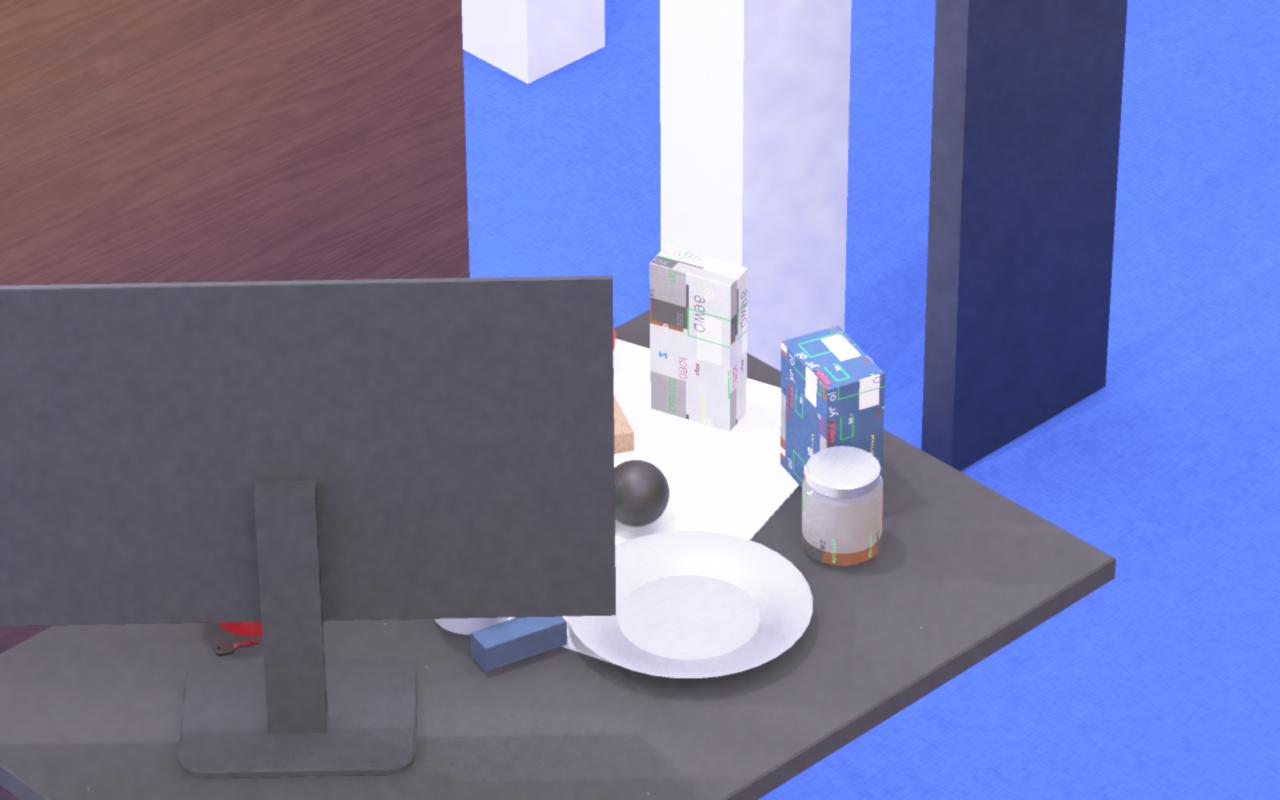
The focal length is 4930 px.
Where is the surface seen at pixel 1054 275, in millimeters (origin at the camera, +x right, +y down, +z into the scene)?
(526, -158, 6250)

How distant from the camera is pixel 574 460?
14.646 ft

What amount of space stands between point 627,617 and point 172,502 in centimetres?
50.8

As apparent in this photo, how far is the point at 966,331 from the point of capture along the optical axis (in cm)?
616.3

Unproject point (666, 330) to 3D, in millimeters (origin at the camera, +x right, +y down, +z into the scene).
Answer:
(27, -70, 4990)

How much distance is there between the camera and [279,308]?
4.365 metres

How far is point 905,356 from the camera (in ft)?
21.351

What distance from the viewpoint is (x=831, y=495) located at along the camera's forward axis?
478.1 cm

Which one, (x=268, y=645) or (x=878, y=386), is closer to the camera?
(x=268, y=645)

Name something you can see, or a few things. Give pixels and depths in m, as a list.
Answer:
- monitor [306, 483]: 4.465 m
- jar [842, 506]: 4.782 m

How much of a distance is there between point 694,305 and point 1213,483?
148.5 cm

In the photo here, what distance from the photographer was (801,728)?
15.148 feet

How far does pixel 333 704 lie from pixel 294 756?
8.5 centimetres

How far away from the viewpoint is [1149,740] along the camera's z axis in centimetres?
582.6

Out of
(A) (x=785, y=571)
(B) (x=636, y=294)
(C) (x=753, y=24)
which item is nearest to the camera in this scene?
(A) (x=785, y=571)

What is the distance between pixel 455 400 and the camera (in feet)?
14.516

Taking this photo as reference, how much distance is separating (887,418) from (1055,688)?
23.72 inches
